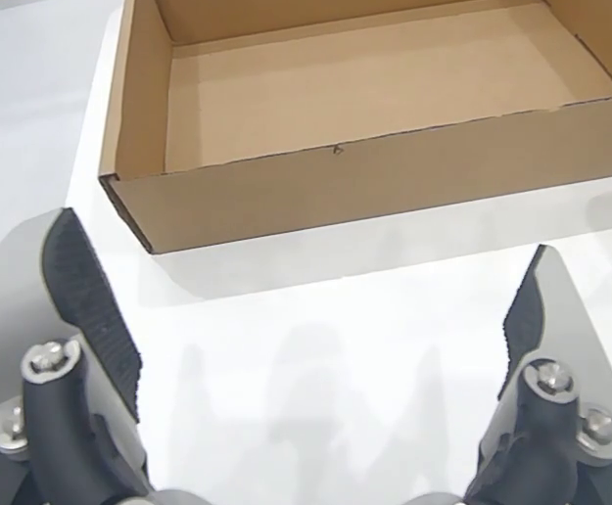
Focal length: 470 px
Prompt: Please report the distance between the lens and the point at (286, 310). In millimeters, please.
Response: 235 mm

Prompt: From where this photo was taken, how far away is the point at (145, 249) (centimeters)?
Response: 24.9 cm

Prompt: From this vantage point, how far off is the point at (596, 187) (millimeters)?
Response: 266 mm

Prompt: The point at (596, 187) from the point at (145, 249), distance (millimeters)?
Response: 252 mm

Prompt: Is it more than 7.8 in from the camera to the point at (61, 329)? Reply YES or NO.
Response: NO

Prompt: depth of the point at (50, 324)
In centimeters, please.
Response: 8.3 cm

